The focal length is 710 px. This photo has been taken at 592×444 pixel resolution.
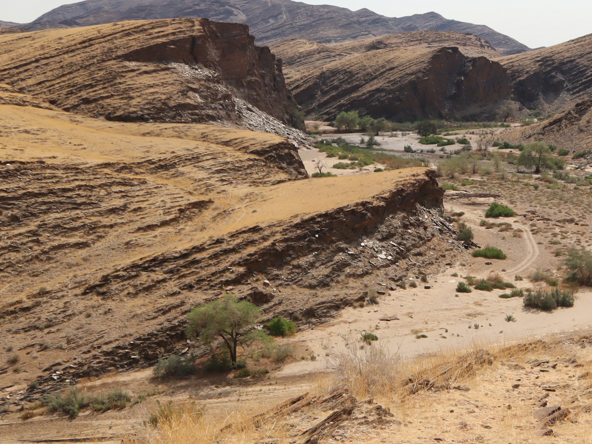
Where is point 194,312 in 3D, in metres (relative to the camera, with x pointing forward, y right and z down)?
(15.42, -2.07, 1.90)

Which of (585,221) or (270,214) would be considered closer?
(270,214)

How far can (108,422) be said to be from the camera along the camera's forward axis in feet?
42.1

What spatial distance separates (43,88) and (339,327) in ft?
73.5

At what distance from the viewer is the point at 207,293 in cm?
1696

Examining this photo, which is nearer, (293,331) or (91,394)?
(91,394)

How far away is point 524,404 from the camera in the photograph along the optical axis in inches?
307

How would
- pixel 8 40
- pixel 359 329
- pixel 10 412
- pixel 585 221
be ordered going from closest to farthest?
pixel 10 412 < pixel 359 329 < pixel 585 221 < pixel 8 40

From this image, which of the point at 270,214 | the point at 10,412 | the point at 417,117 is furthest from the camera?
the point at 417,117

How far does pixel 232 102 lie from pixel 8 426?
87.0 ft

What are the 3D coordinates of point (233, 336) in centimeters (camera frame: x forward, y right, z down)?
(1524, -125, 240)

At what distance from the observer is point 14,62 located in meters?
37.2

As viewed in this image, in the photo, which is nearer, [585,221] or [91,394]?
[91,394]

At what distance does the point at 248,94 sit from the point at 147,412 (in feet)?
118

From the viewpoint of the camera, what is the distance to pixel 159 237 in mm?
19560

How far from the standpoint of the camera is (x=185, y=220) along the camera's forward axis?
2053 cm

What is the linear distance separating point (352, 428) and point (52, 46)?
116 ft

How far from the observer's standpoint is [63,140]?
24394 mm

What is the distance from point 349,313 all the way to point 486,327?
3392 mm

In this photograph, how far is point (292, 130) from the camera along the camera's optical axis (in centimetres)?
4733

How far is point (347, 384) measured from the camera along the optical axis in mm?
9460

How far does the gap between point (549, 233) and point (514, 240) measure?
73.9 inches

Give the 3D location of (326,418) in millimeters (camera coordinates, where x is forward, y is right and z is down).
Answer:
(7637, 341, 2102)
